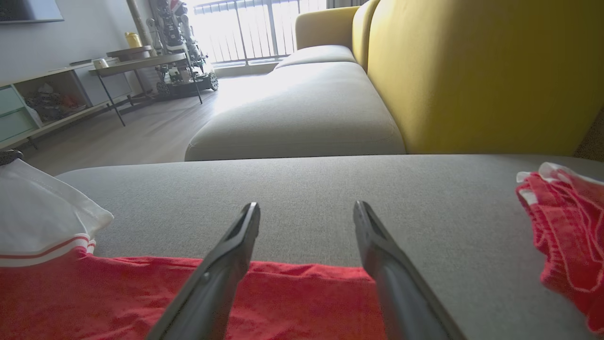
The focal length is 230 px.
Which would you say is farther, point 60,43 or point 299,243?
point 60,43

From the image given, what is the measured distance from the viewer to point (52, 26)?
6.694 feet

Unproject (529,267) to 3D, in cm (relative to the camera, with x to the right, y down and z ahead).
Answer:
(18.4, 7.9, 18.0)

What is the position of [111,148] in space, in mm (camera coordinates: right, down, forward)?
(-1320, -146, 1591)

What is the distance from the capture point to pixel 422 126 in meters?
0.488

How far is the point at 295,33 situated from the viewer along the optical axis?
231.8 cm

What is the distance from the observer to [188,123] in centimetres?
181.6

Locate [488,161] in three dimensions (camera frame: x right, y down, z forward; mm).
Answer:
(274, -12, 335)

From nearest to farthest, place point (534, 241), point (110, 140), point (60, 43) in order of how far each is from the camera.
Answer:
point (534, 241) → point (110, 140) → point (60, 43)

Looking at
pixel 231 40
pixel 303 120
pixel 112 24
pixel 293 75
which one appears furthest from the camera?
pixel 231 40

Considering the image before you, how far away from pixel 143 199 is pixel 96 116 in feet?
9.445

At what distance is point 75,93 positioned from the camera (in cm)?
194.1

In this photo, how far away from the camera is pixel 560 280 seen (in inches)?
5.74

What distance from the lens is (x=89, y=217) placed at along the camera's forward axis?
0.253 m

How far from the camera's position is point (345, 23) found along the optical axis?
2095 mm

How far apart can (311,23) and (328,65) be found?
138.5cm

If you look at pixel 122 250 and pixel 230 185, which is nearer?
pixel 122 250

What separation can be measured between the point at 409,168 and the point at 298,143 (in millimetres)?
284

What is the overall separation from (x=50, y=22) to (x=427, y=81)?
10.712 feet

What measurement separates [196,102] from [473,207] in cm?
254.3

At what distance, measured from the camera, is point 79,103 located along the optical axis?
1982mm

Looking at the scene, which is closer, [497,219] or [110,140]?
[497,219]

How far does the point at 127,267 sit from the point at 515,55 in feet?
1.927
